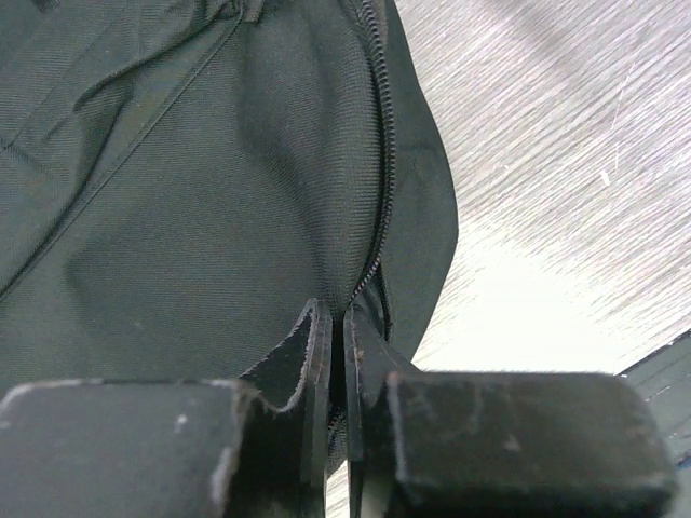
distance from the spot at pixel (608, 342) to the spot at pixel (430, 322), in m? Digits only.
0.10
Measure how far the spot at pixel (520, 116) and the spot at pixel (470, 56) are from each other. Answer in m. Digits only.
0.04
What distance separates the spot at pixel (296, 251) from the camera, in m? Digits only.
0.22
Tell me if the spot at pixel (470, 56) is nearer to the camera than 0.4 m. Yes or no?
yes
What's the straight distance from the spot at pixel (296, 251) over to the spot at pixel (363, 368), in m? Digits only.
0.14
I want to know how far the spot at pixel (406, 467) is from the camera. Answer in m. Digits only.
0.03
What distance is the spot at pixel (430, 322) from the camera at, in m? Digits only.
0.25
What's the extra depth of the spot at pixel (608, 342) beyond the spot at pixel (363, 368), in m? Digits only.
0.15
